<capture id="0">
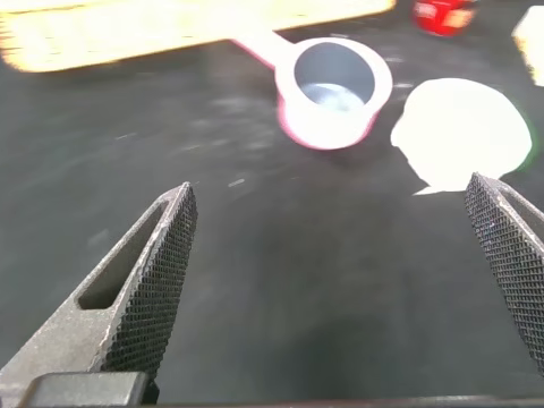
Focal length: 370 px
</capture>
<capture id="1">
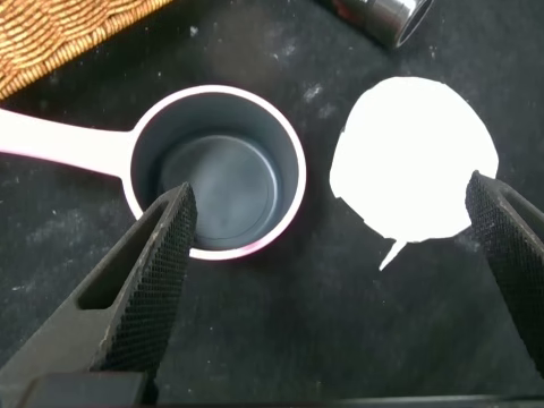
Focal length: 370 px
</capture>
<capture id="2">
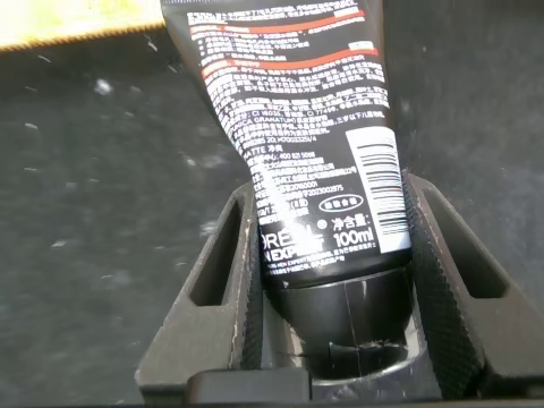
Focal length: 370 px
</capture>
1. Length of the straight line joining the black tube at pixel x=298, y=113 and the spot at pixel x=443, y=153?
Best guess: 5.2 inches.
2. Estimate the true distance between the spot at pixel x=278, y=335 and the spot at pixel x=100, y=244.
roughly 4.7 inches
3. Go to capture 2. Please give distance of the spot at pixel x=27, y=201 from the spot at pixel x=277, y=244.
~5.7 inches
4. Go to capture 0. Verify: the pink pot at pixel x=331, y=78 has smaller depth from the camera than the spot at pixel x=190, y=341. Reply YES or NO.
NO
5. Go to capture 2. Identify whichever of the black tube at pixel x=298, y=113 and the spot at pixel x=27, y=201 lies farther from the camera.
It's the spot at pixel x=27, y=201.
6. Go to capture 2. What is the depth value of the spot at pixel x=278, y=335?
Around 4.2 inches.
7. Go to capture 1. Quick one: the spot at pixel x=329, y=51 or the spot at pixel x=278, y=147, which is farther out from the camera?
The more distant is the spot at pixel x=329, y=51.
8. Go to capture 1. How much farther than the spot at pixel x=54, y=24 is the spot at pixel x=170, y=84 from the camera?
The spot at pixel x=170, y=84 sits 1.4 inches further back.
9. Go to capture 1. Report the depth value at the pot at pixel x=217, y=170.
I'd estimate 9.2 inches.
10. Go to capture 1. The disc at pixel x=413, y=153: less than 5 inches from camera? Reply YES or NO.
NO
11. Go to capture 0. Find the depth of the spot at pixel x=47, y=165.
Depth: 12.2 inches.
